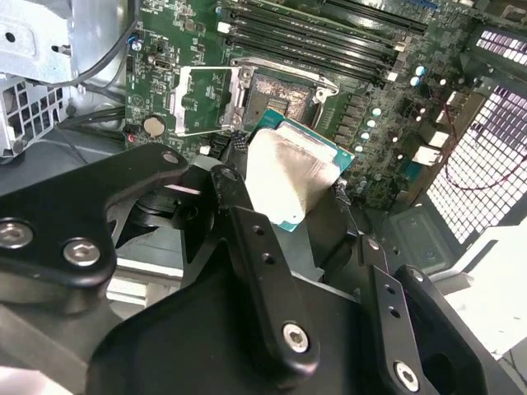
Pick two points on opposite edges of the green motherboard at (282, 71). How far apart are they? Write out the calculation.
Actual size: about 29.3 cm
Endpoints: (139, 36), (455, 115)
Size in pixels = sqrt((455 - 139)^2 + (115 - 36)^2) = 326 px
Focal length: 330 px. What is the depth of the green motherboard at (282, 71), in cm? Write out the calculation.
Depth = focal length * actual size / size in pixels = 330 * 29.3 / 326 = 29.7 cm
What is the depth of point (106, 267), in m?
0.061
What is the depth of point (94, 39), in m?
0.295
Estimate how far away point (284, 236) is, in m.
0.312
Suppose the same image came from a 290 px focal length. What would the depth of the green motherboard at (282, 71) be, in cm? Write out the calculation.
Depth = focal length * actual size / size in pixels = 290 * 29.3 / 326 = 26.1 cm
